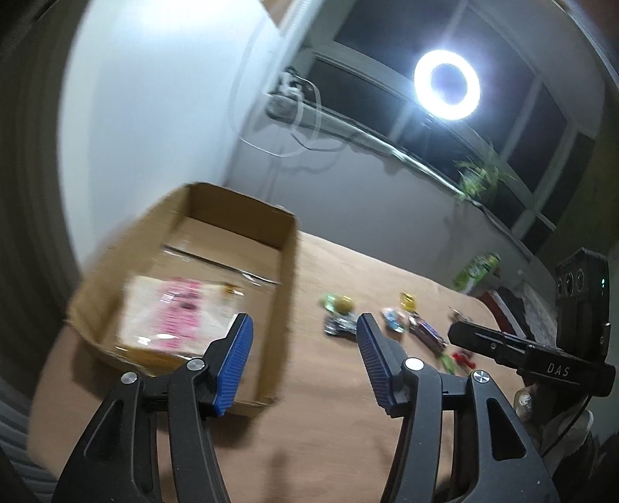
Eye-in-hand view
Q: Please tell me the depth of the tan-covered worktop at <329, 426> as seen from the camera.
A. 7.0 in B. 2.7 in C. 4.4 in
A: A. 7.0 in
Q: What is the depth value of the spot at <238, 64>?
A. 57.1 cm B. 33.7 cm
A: B. 33.7 cm
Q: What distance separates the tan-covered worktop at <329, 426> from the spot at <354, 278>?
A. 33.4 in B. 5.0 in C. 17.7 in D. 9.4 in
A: D. 9.4 in
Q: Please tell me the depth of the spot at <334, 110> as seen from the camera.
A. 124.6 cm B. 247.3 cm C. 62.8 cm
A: A. 124.6 cm
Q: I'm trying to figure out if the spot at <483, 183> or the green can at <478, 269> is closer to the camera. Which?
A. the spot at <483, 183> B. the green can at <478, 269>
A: A. the spot at <483, 183>
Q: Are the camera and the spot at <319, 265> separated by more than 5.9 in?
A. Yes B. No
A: A. Yes
